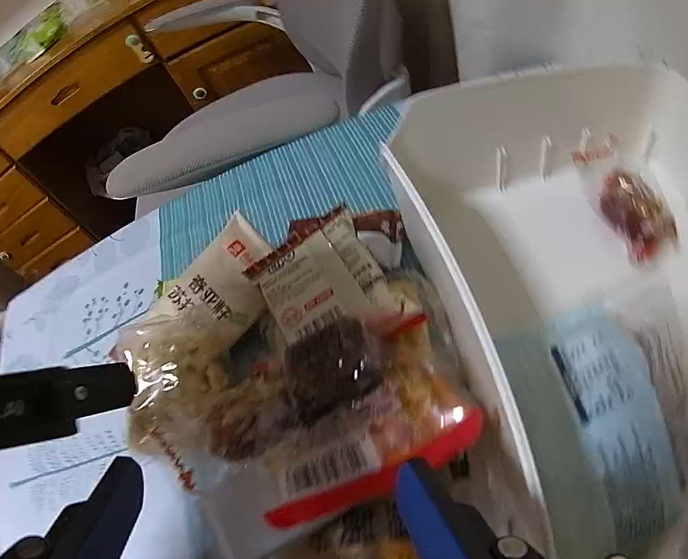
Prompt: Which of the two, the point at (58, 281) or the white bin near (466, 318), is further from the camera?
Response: The point at (58, 281).

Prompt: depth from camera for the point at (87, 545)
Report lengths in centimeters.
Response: 6.8 centimeters.

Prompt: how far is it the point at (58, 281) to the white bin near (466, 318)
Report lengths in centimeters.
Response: 37.0 centimeters.

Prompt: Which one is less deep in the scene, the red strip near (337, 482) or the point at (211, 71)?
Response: The red strip near (337, 482).

